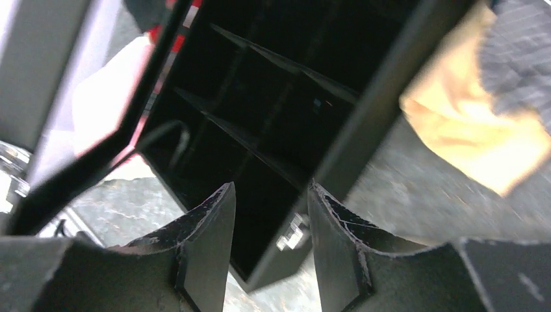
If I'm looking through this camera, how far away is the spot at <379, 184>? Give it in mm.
Approximately 248 mm.

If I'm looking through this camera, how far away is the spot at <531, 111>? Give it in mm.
Approximately 175 mm.

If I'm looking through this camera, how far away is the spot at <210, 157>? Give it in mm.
Approximately 325 mm.

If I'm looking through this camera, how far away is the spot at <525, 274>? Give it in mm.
Approximately 31 mm.

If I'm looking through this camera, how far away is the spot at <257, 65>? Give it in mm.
Approximately 298 mm.

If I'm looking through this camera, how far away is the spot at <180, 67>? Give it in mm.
Approximately 335 mm.

